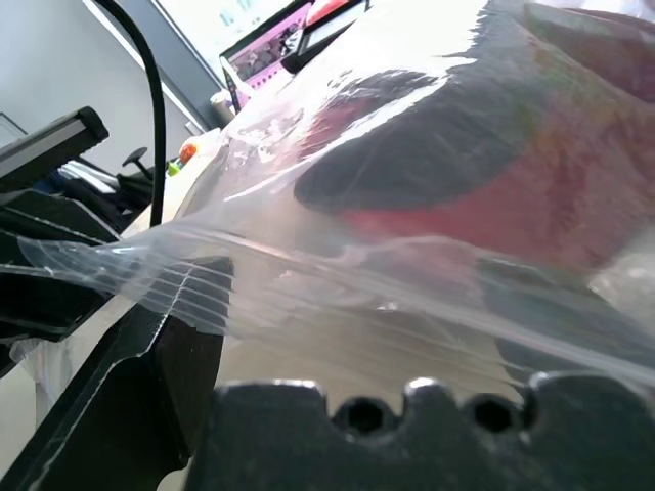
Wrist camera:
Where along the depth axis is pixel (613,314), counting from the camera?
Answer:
8.4 cm
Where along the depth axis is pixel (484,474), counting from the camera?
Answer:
4.7 cm
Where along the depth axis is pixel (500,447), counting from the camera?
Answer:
5.0 cm
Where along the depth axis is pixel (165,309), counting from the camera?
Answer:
6.3 cm
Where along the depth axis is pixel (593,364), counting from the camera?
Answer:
8.4 cm
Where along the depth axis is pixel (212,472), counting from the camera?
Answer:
4.5 cm
